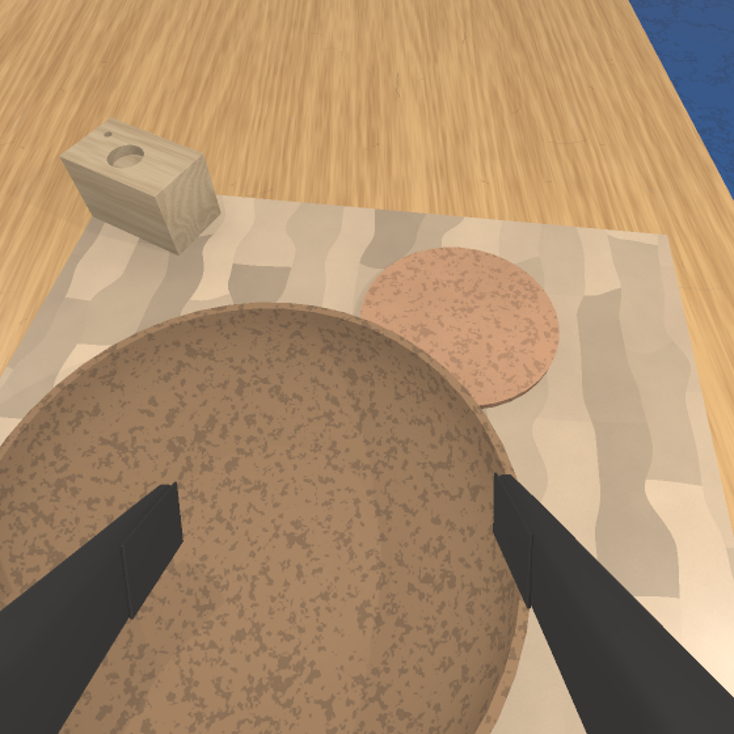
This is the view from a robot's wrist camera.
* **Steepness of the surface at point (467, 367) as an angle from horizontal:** 0°
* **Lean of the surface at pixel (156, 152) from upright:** 90°
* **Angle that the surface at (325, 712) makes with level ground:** 27°
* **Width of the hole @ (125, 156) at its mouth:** 1.9cm
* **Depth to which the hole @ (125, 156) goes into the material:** 0.6cm
